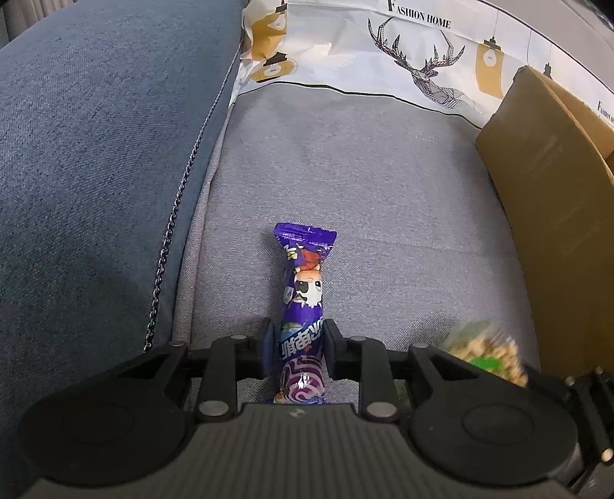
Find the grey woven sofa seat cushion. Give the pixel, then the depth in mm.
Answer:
(365, 192), 229 mm

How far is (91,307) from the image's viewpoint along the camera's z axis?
8.2cm

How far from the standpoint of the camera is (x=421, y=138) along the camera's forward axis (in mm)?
268

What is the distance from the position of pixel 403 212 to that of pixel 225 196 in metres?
0.144

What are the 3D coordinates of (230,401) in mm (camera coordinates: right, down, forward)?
(-17, 35, 62)

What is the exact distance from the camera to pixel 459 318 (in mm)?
184

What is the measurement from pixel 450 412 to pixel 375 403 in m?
0.019

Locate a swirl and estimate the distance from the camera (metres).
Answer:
(303, 307), 0.149 metres

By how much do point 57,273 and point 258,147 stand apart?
0.689 ft

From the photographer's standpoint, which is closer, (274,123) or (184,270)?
(184,270)

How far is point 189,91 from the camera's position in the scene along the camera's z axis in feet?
0.531

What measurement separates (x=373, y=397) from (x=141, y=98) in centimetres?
15.2

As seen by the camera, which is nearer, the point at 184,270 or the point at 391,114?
the point at 184,270

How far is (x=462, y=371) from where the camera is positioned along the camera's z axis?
0.070 meters

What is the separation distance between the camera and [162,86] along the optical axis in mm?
123

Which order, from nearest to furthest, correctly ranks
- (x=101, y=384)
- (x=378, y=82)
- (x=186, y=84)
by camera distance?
(x=101, y=384), (x=186, y=84), (x=378, y=82)

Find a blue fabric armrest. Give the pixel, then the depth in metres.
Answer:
[96,154], 0.083 metres

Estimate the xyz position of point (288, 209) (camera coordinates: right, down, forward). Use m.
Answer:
(-0.008, -0.036, 0.214)

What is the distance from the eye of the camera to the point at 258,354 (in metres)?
0.101

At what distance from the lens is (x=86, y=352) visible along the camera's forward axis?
0.251 feet
